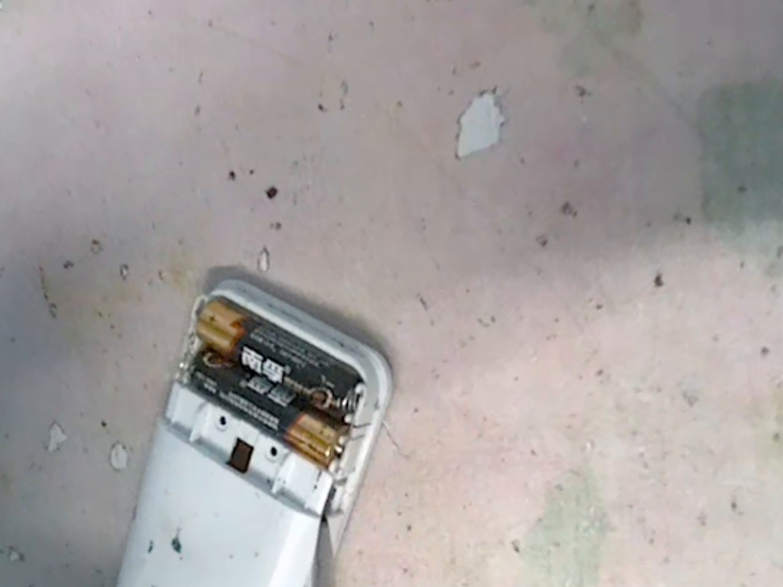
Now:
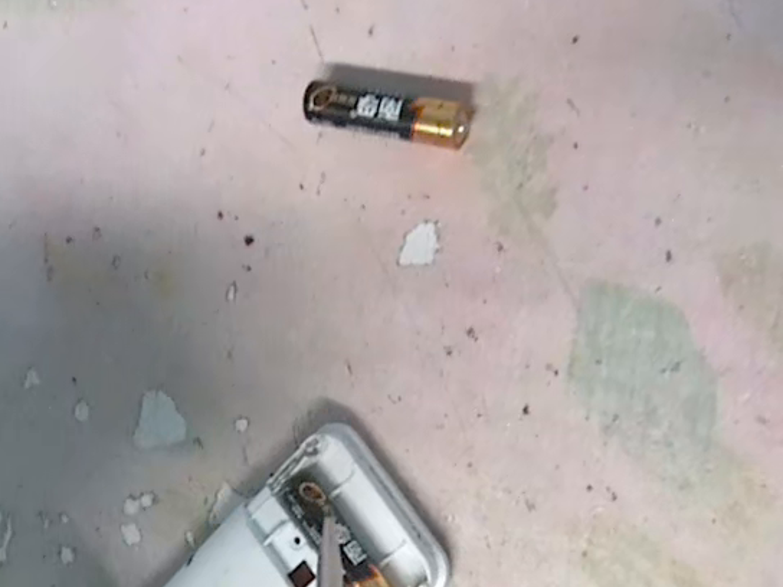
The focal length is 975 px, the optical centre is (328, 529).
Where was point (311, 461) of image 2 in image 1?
moved
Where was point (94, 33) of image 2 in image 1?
[49, 22]
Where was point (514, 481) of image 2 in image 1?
[662, 373]
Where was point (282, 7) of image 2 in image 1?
out of view
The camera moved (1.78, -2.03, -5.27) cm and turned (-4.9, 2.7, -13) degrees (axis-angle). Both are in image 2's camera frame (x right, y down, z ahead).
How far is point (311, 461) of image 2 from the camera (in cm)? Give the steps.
Same point in image 1: it moved, so can't triangulate
Depth: about 27.5 cm
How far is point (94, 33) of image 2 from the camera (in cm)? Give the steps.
Same point in image 1: (49, 22)
Lens distortion: small, but non-square pixels can throw off triangulation
Depth: about 29.0 cm
